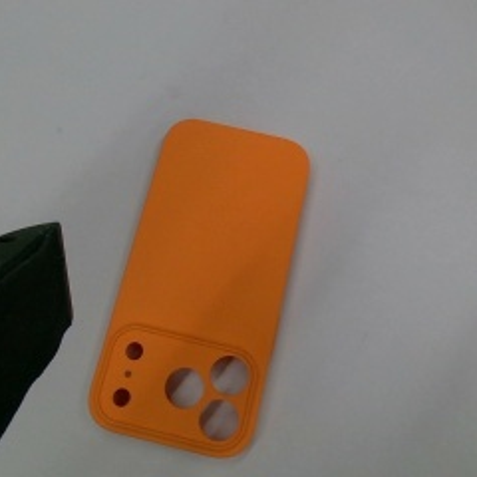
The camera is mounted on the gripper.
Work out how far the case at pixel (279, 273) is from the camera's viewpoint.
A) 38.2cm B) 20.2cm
B) 20.2cm
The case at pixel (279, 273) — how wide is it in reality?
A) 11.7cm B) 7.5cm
B) 7.5cm
